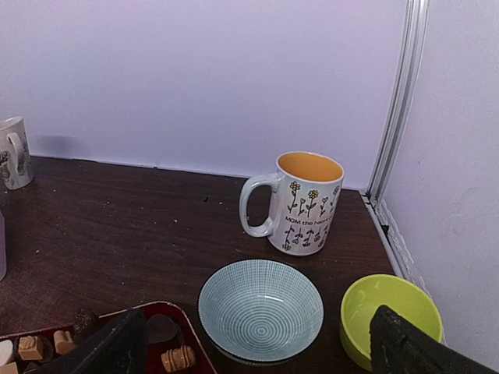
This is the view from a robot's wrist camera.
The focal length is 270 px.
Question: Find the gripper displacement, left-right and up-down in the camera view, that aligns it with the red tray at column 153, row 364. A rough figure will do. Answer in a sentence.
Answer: The horizontal and vertical correction to target the red tray at column 153, row 364 is 10 cm to the left and 14 cm down.

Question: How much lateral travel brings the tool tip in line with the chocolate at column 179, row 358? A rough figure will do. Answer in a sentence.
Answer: With respect to the gripper tips, the lateral displacement of the chocolate at column 179, row 358 is 7 cm to the left.

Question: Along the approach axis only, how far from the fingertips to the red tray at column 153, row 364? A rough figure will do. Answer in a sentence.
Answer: Looking down the gripper's axis, the fingertips are behind the red tray at column 153, row 364 by 5 cm.

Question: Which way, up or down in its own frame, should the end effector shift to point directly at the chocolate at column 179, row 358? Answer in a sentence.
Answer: In the gripper frame, pointing straight at the chocolate at column 179, row 358 requires the gripper to move down.

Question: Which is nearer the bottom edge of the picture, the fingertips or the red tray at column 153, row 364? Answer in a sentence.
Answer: The red tray at column 153, row 364 is closer to the bottom edge than the fingertips.

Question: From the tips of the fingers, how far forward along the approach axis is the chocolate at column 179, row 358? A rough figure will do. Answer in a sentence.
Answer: In the pointing direction, the distance still to close between the jaws and the chocolate at column 179, row 358 is 5 cm.

